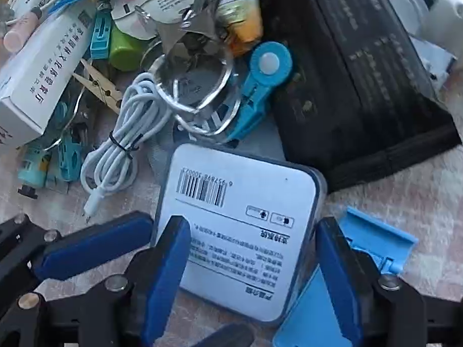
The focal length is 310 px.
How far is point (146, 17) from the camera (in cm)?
16.8
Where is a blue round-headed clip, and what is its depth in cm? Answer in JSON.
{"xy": [262, 78], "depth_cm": 13.6}
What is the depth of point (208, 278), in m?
0.12
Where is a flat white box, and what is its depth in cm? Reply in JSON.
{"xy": [241, 230], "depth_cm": 11.9}
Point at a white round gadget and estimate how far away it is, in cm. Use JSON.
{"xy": [462, 7], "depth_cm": 9.1}
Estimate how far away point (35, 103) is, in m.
0.15
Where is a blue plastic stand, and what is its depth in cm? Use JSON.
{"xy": [314, 330], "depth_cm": 12.0}
